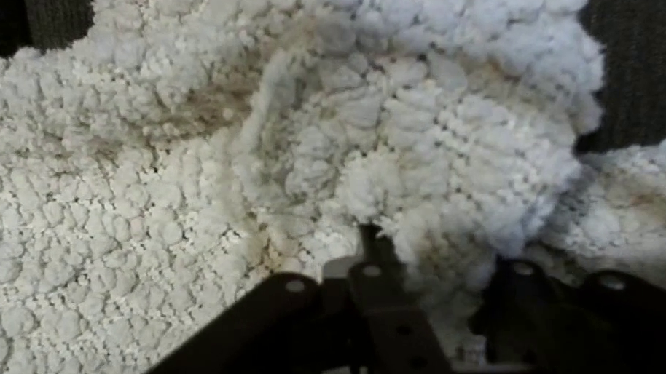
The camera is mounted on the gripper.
From the camera, how far is the surface at 345,156? A rough figure will do.
150 mm

Report the depth value at the surface at 329,217. A rough figure will do.
159 mm

Could you estimate how far the surface at 550,350 is from the camera? A rough figure will do.
93 mm

distance camera the surface at 4,132
A rough figure will do.
190 mm

